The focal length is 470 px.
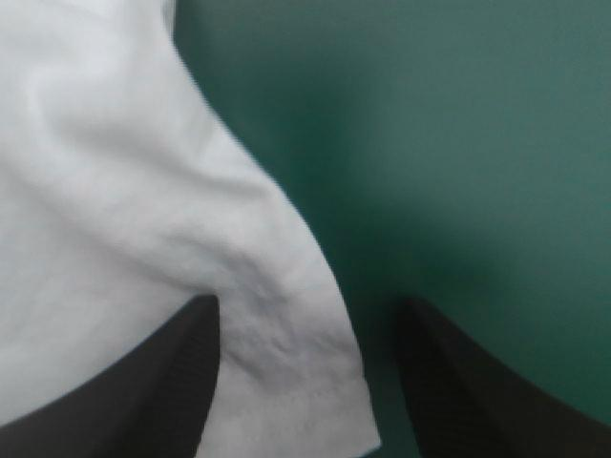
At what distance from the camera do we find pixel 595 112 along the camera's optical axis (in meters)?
0.115

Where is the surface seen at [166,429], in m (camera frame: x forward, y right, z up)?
(0.083, -0.024, -0.039)

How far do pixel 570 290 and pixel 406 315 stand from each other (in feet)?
0.152

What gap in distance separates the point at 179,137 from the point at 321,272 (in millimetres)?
47

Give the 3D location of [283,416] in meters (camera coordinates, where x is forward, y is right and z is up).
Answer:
(0.128, -0.006, -0.056)

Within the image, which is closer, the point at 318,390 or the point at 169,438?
the point at 169,438

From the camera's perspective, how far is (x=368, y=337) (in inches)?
5.04

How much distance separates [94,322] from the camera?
0.123 metres

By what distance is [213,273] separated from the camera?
0.119 m

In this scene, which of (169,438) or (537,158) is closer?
(169,438)

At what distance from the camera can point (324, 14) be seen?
0.111m

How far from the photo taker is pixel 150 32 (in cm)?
10.8

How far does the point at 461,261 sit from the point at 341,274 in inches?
1.23

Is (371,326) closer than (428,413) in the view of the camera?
No

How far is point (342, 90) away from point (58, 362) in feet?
0.331

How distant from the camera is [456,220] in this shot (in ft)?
0.396

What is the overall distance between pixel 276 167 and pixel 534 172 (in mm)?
64

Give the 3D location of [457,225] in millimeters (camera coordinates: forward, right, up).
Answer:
(121, 39, -5)

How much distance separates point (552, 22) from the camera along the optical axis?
111mm

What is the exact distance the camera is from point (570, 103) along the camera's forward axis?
0.115m

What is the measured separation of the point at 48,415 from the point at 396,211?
3.34 inches
